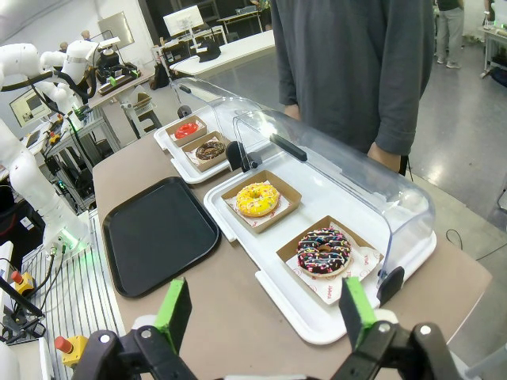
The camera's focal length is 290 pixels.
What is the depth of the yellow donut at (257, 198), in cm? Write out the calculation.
Actual size ≈ 8.9 cm
Opposite edges: (236, 199), (278, 199)
Apparent size = 278 - 236 = 42 px
Distance = focal length · actual size / apparent size = 290 · 8.9 / 42 = 61.5 cm
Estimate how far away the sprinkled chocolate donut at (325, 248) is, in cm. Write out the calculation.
Actual size ≈ 8.8 cm
Opposite edges: (297, 252), (350, 252)
Apparent size = 350 - 297 = 53 px
Distance = focal length · actual size / apparent size = 290 · 8.8 / 53 = 48.2 cm
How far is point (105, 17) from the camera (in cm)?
459.8
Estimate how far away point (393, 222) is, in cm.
31.7
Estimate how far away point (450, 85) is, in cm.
245.1
